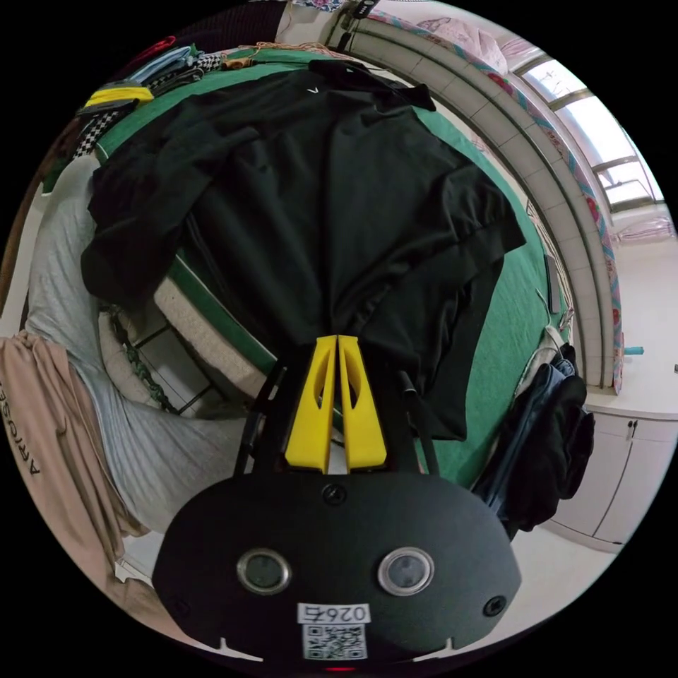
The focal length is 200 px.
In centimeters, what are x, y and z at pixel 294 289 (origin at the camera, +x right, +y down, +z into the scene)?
(-4.7, -5.5, 19.7)

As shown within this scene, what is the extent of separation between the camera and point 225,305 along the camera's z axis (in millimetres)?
179

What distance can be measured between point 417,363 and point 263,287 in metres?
0.187

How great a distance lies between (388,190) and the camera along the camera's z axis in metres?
0.224

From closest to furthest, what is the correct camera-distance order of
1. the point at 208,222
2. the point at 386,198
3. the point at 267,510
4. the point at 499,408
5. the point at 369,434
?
the point at 267,510 → the point at 369,434 → the point at 208,222 → the point at 386,198 → the point at 499,408

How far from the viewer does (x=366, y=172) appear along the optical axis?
0.212m

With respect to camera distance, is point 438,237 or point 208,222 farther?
point 438,237

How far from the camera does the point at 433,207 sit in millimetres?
237

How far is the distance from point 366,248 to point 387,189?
0.357 feet

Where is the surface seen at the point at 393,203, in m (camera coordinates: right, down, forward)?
(0.073, -0.190, 0.227)

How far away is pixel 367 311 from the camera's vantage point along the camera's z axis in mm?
217

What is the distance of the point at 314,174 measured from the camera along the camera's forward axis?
0.194 metres

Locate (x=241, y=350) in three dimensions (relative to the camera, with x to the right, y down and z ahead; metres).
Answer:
(-0.105, 0.009, 0.193)

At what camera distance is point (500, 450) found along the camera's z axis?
0.273 metres

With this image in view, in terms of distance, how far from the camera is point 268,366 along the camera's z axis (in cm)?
19.7

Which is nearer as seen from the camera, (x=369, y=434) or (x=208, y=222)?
(x=369, y=434)

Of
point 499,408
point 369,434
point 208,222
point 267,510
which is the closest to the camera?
point 267,510

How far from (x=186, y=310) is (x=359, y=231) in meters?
0.218

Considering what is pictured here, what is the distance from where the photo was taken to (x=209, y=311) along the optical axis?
179 millimetres

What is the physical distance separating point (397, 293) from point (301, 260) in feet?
0.383

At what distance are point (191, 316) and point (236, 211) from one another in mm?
125

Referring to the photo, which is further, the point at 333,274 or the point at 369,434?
the point at 333,274

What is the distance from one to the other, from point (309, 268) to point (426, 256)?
15.5 centimetres
